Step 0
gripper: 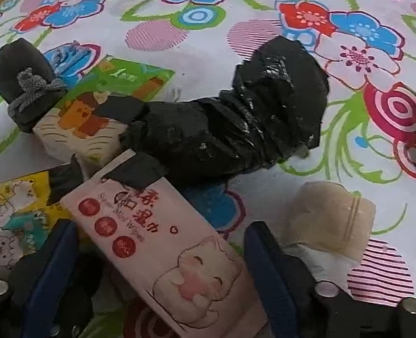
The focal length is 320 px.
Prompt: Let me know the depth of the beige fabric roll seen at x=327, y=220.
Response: ~114mm.

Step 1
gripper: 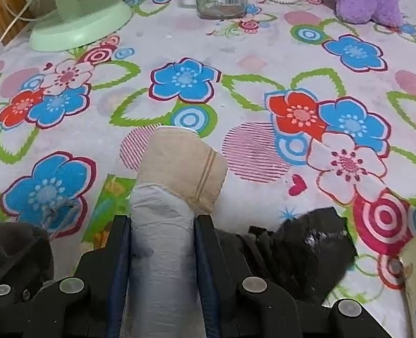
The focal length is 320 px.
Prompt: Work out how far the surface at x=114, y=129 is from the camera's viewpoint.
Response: ~273mm.

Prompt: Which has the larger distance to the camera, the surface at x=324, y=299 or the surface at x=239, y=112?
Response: The surface at x=239, y=112.

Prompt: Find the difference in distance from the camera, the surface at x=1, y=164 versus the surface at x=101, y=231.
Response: ~74mm.

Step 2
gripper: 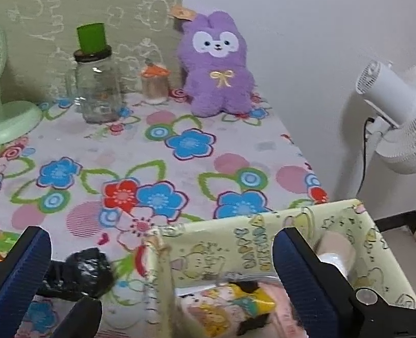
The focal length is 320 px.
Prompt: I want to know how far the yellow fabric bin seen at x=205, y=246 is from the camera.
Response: ~262mm.

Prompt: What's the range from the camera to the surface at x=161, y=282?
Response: ~226mm.

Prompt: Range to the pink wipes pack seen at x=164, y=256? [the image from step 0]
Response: ~113mm.

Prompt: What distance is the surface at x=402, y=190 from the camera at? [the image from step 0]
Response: ~144mm.

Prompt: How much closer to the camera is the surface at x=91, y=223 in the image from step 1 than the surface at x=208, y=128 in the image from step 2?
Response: 380mm.

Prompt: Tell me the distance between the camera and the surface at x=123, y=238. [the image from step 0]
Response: ~113mm.

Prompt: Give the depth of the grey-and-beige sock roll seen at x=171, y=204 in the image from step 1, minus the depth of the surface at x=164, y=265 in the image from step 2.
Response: -136mm.

